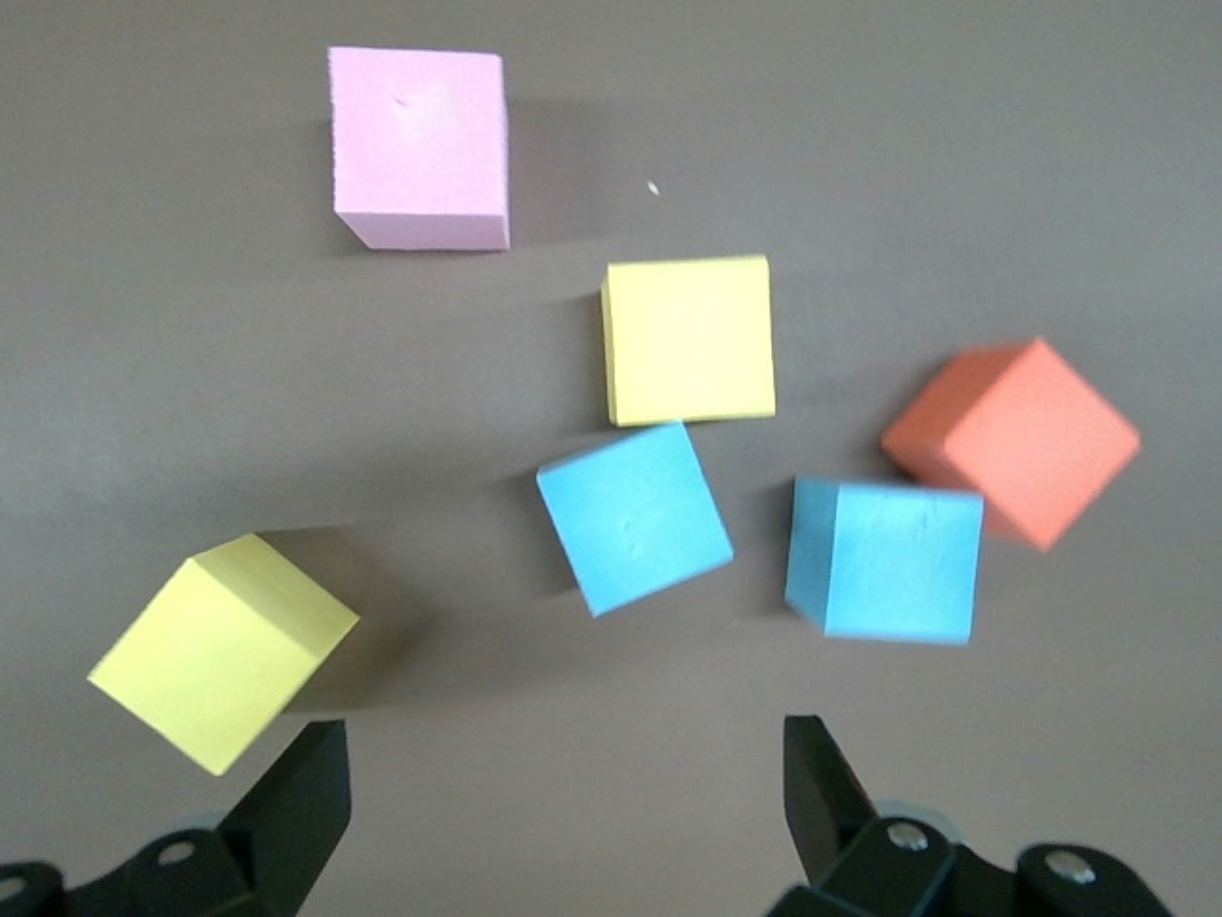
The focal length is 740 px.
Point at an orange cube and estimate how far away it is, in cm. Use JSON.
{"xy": [1007, 425], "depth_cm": 29.1}
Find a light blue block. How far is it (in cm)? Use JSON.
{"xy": [631, 505], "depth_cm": 28.6}
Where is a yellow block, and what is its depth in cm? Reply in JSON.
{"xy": [239, 625], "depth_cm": 27.8}
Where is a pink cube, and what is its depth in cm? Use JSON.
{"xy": [422, 123], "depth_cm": 27.2}
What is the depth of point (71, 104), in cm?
31.5
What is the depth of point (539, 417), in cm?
33.8
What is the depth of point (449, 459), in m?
0.336
